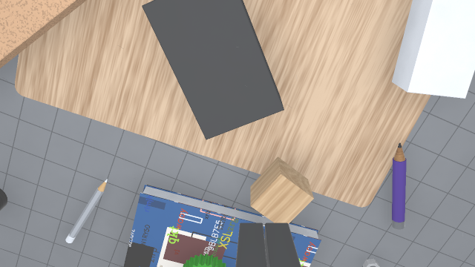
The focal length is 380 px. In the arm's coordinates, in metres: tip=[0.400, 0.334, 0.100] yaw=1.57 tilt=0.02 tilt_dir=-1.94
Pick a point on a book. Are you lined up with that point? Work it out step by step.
Book: at (196, 231)
Where the gripper would land: (255, 103)
Offset right in the picture ≈ -0.060 m
Offset up in the picture ≈ -0.154 m
Picture right, in the arm's axes = (cos(yaw), sin(yaw)) = (cos(1.57), sin(1.57)) = (0.001, 1.000)
Picture up, in the arm's axes = (-sin(yaw), cos(yaw)) = (-1.000, 0.001)
Move = offset right × picture right + offset up × picture up = -0.060 × (0.001, 1.000) + (-0.154) × (-1.000, 0.001) = (0.154, -0.060) m
Goal = tip + move = (0.400, 0.334) + (0.154, -0.060) = (0.554, 0.274) m
Length of the move = √(0.154² + (-0.060)²) = 0.165 m
Lined up (within 0.02 m)? 0.165 ≥ 0.02, so no
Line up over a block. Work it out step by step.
Block: at (280, 193)
Where the gripper would land: (255, 103)
Offset right in the picture ≈ 0.027 m
Offset up in the picture ≈ -0.094 m
Picture right, in the arm's axes = (cos(yaw), sin(yaw)) = (cos(1.57), sin(1.57)) = (0.001, 1.000)
Picture up, in the arm's axes = (-sin(yaw), cos(yaw)) = (-1.000, 0.001)
Move = offset right × picture right + offset up × picture up = 0.027 × (0.001, 1.000) + (-0.094) × (-1.000, 0.001) = (0.094, 0.027) m
Goal = tip + move = (0.400, 0.334) + (0.094, 0.027) = (0.494, 0.361) m
Length of the move = √(0.094² + 0.027²) = 0.098 m
Lined up before moving (within 0.02 m)? 0.098 ≥ 0.02, so no
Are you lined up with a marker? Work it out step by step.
Marker: at (398, 189)
Where the gripper would land: (255, 103)
Offset right in the picture ≈ 0.153 m
Offset up in the picture ≈ -0.103 m
Picture right, in the arm's axes = (cos(yaw), sin(yaw)) = (cos(1.57), sin(1.57)) = (0.001, 1.000)
Picture up, in the arm's axes = (-sin(yaw), cos(yaw)) = (-1.000, 0.001)
Move = offset right × picture right + offset up × picture up = 0.153 × (0.001, 1.000) + (-0.103) × (-1.000, 0.001) = (0.103, 0.153) m
Goal = tip + move = (0.400, 0.334) + (0.103, 0.153) = (0.503, 0.487) m
Length of the move = √(0.103² + 0.153²) = 0.184 m
Lined up (within 0.02 m)? 0.184 ≥ 0.02, so no
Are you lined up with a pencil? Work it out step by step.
Pencil: at (86, 213)
Where the gripper would land: (255, 103)
Offset right in the picture ≈ -0.184 m
Offset up in the picture ≈ -0.141 m
Picture right, in the arm's axes = (cos(yaw), sin(yaw)) = (cos(1.57), sin(1.57)) = (0.001, 1.000)
Picture up, in the arm's axes = (-sin(yaw), cos(yaw)) = (-1.000, 0.001)
Move = offset right × picture right + offset up × picture up = -0.184 × (0.001, 1.000) + (-0.141) × (-1.000, 0.001) = (0.141, -0.184) m
Goal = tip + move = (0.400, 0.334) + (0.141, -0.184) = (0.541, 0.150) m
Length of the move = √(0.141² + (-0.184)²) = 0.232 m
Lined up (within 0.02 m)? 0.232 ≥ 0.02, so no
